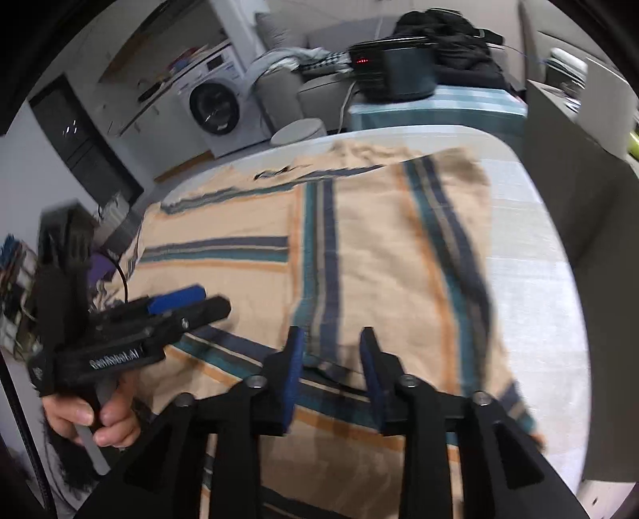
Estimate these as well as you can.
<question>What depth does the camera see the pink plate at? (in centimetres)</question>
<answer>Not in frame</answer>
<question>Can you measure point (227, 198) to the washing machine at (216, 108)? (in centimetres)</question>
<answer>196.2cm</answer>
